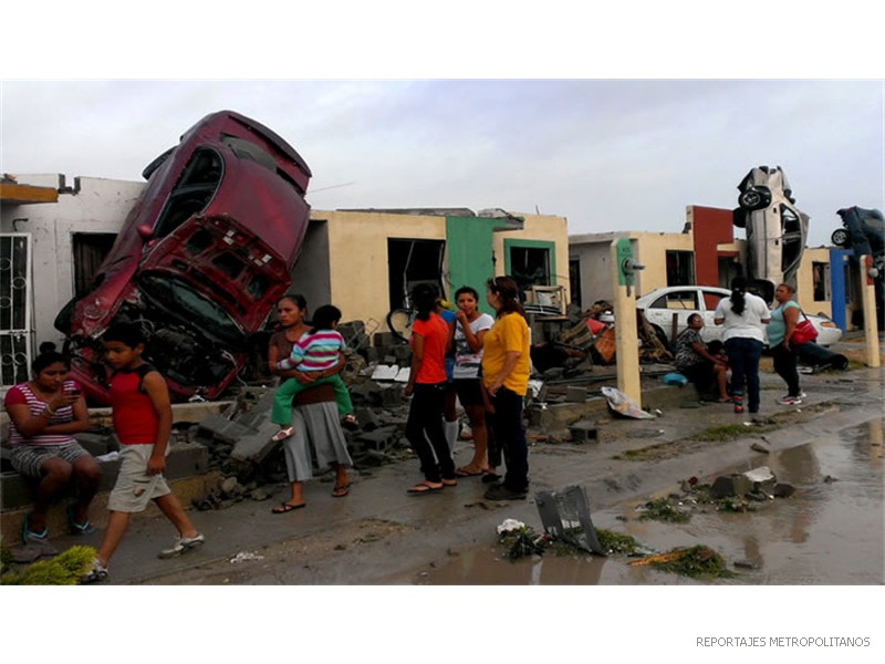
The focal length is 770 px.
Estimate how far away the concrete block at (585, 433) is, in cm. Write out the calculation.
Edges: (568, 429), (599, 429)
True size ≈ 31.8 cm
Apparent size = 599 - 568 = 31 px
Depth = focal length · true size / apparent size = 770 · 31.8 / 31 = 789.9 cm
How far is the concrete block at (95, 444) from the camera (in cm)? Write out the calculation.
Edges: (79, 442), (118, 446)
True size ≈ 29.1 cm
Apparent size = √((118 - 79)² + (446 - 442)²) = 39 px
Depth = focal length · true size / apparent size = 770 · 29.1 / 39 = 574.5 cm
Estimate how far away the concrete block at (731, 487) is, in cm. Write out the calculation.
Edges: (710, 489), (752, 483)
True size ≈ 31.5 cm
Apparent size = √((752 - 710)² + (489 - 483)²) = 42 px
Depth = focal length · true size / apparent size = 770 · 31.5 / 42 = 577.5 cm
